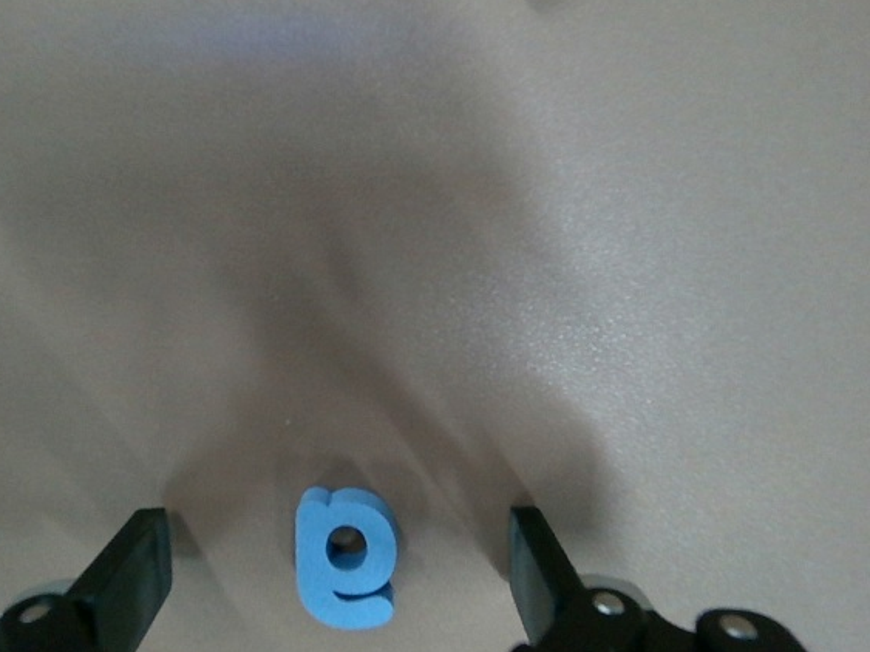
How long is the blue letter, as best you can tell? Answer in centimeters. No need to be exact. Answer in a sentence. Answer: The longest side of the blue letter is approximately 3 centimeters.
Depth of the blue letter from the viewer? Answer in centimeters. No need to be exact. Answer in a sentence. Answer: The camera is separated from the blue letter by 14 centimeters.
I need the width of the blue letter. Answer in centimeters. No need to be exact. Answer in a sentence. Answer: The real width of the blue letter is roughly 2 centimeters.
